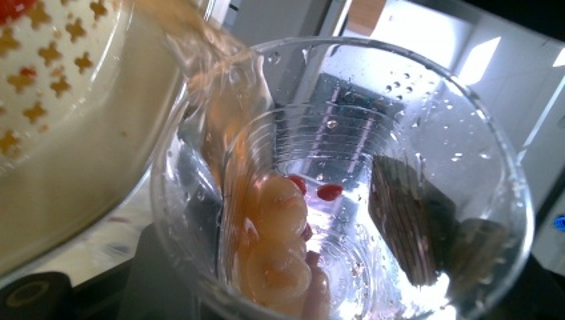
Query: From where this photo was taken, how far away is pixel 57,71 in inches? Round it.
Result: 4 in
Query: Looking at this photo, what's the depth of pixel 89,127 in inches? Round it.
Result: 4 in
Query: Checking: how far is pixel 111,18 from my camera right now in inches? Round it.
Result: 4 in
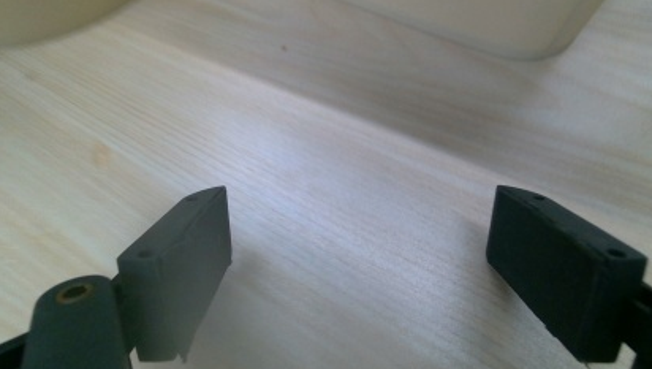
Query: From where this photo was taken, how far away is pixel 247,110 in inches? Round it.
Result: 6 in
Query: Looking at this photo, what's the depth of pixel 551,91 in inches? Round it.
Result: 6 in
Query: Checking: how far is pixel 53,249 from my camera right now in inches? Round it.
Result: 5 in
